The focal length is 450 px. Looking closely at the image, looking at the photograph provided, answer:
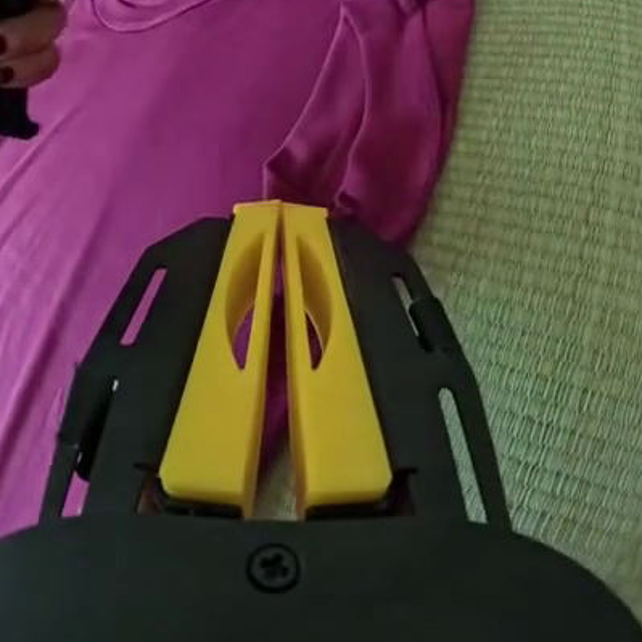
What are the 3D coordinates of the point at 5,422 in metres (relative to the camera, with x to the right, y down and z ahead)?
(-0.207, 0.078, 0.259)

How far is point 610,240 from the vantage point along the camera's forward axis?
0.164m

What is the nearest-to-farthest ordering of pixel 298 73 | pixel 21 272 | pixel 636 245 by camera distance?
pixel 636 245 < pixel 298 73 < pixel 21 272

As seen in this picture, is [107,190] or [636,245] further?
[107,190]

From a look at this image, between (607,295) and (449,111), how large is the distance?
110 millimetres

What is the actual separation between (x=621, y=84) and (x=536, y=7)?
66 mm

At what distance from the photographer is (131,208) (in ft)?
0.869

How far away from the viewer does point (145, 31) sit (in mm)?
312

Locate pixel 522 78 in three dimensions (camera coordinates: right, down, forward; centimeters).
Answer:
(10.2, -11.3, 18.8)

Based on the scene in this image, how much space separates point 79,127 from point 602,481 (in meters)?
0.405

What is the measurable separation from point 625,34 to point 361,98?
0.474ft

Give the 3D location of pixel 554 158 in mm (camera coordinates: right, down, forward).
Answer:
(105, -67, 177)

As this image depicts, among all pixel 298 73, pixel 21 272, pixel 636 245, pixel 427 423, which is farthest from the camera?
pixel 21 272

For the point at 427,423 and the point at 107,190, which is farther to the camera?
the point at 107,190

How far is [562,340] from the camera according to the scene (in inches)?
6.53

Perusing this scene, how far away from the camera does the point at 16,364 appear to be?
10.61 inches

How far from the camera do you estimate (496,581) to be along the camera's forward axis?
0.052 metres

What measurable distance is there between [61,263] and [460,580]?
1.001ft

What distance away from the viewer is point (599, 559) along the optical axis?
0.472 feet

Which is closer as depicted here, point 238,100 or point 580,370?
point 580,370

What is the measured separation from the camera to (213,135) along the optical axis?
25.2cm

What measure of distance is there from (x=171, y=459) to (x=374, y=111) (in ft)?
0.598

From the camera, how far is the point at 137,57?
0.305 m
